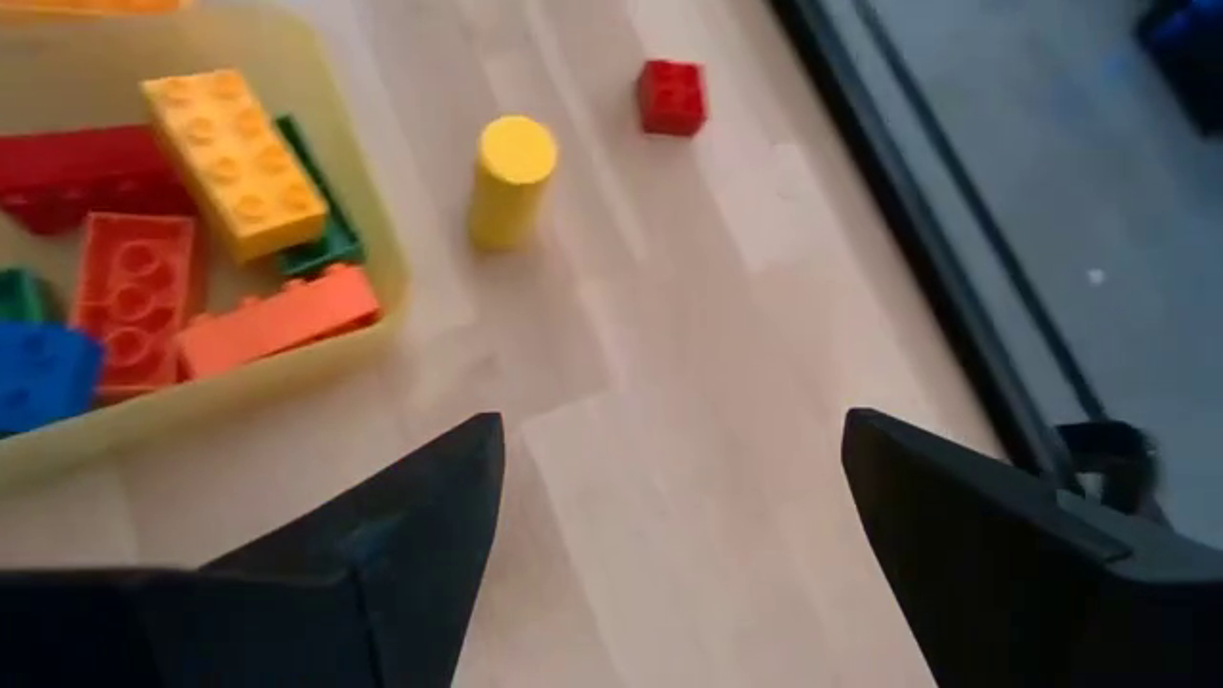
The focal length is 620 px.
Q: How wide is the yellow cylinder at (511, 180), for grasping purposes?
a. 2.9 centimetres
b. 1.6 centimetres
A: a. 2.9 centimetres
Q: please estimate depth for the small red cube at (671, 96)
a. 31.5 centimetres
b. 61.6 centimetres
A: a. 31.5 centimetres
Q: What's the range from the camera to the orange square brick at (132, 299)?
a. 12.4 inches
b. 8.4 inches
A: b. 8.4 inches
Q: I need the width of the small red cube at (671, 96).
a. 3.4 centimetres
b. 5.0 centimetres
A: a. 3.4 centimetres
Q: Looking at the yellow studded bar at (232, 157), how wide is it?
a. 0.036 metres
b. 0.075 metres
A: a. 0.036 metres
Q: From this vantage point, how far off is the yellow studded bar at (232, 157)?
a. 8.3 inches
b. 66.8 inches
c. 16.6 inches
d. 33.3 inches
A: a. 8.3 inches
